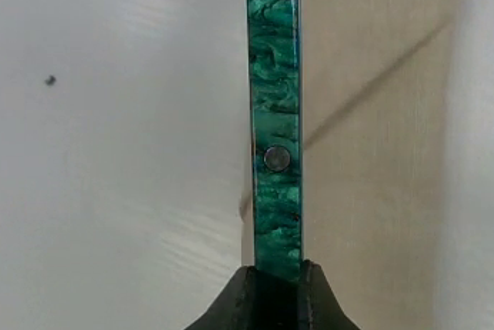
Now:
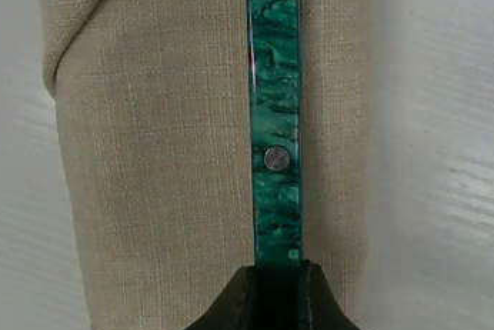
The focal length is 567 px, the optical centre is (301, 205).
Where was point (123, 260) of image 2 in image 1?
hidden
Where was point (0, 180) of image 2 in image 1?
[184, 268]
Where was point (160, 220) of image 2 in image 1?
hidden
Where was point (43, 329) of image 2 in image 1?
out of view
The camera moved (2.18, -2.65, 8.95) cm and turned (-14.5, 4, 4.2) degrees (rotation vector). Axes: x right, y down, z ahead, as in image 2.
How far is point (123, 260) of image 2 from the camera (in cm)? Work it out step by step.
In image 1: hidden, so can't triangulate
Depth by eye ≈ 16.4 cm
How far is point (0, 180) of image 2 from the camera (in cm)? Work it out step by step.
In image 1: (184, 268)
Lens distortion: small
Without the rotation = (184, 268) rotated by (14.5, -4, -4.2) degrees = (141, 134)
Parallax in x = 141 − 0 = 141 px
Pixels from centre = 141 − 301 = -160 px
Depth = (focal length × move right − pixels from centre × move ahead) ÷ parallax = (567 × 2.18 − (-160) × 8.95) ÷ 141 = (1236.06 − (-1432)) ÷ 141 = 2668.06 ÷ 141 = 18.9 cm
